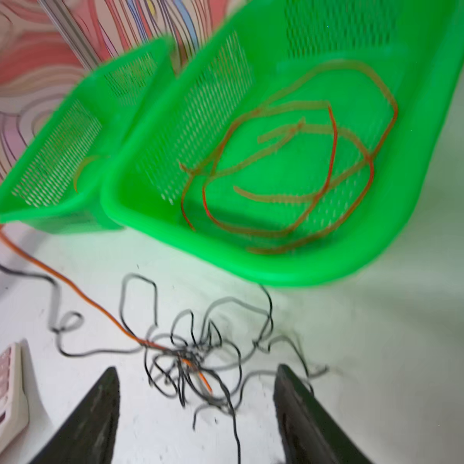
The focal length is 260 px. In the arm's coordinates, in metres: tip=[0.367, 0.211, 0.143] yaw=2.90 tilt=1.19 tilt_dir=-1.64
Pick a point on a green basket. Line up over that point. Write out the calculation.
Green basket: pixel (409, 37)
Where the gripper would land: (269, 421)
Gap right in the image ≈ 0.227 m
Gap up in the image ≈ 0.331 m
Image right, in the arm's axes = (cos(yaw), sin(yaw)) = (cos(2.90), sin(2.90)) = (-0.971, 0.239)
Image up, in the arm's axes = (-sin(yaw), cos(yaw)) = (-0.239, -0.971)
Move = gap right × image right + gap up × image up = 0.227 × (-0.971, 0.239) + 0.331 × (-0.239, -0.971) = (-0.300, -0.267) m
Target = tip + move = (0.367, 0.211) + (-0.300, -0.267) = (0.067, -0.056) m
Distance to move = √((-0.300)² + (-0.267)²) = 0.402 m
Lined up to begin with (within 0.02 m)? 0.402 ≥ 0.02, so no
